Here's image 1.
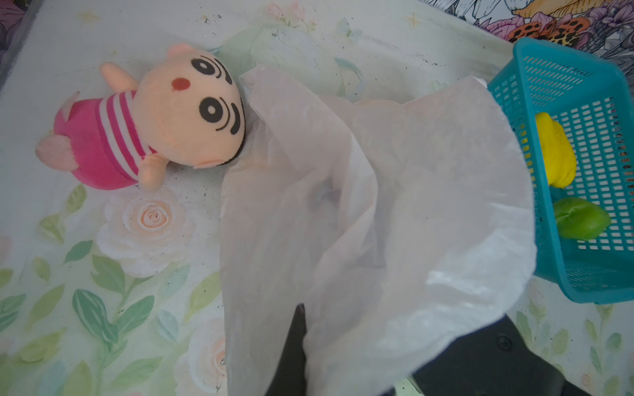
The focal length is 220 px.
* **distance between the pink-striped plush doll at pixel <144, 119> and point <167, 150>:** 0.031 m
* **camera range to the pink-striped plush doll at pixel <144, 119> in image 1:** 0.204 m
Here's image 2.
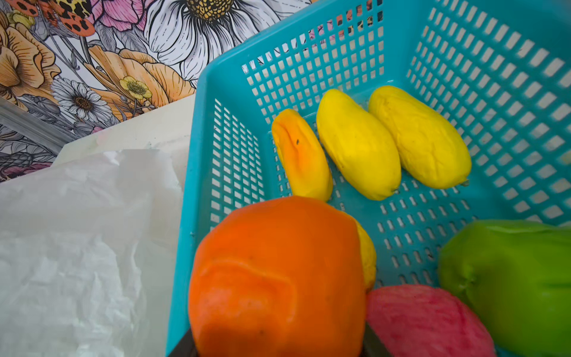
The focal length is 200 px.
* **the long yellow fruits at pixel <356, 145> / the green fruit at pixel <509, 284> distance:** 0.124 m
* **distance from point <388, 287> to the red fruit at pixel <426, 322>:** 0.027 m
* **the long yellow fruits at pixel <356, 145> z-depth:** 0.181 m
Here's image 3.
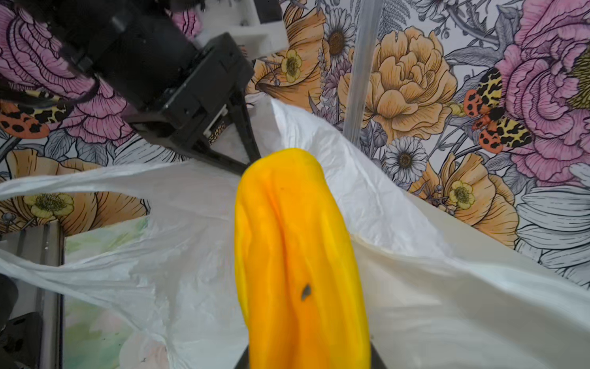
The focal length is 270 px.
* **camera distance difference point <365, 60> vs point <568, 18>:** 0.311 m
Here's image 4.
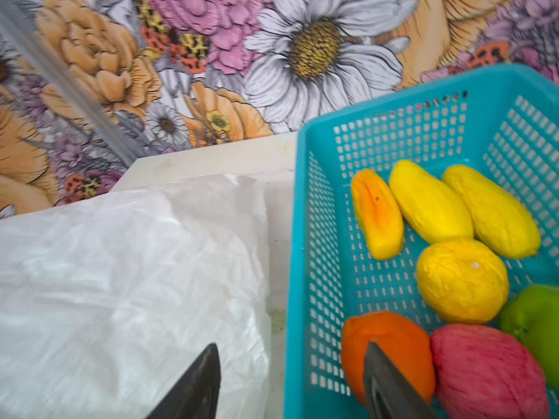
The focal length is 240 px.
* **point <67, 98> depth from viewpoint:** 0.643 m
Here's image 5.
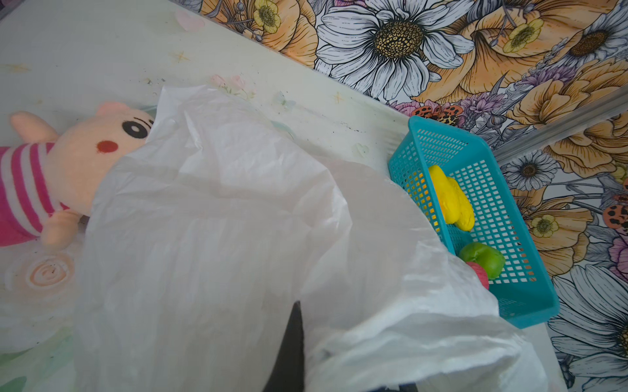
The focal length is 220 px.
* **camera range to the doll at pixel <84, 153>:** 0.194 m
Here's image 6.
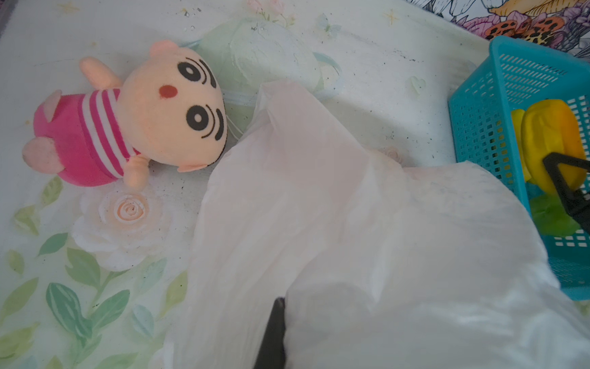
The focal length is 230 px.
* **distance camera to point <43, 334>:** 0.223 m
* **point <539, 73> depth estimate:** 0.421 m
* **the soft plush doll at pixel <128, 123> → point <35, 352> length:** 0.234 m
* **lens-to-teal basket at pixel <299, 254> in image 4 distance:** 0.202 m
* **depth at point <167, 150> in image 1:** 0.215 m
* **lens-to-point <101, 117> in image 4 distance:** 0.690 m
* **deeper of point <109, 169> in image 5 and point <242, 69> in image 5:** point <242, 69> in image 5
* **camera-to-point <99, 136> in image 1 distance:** 0.213 m
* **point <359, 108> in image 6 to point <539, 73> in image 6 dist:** 0.339 m
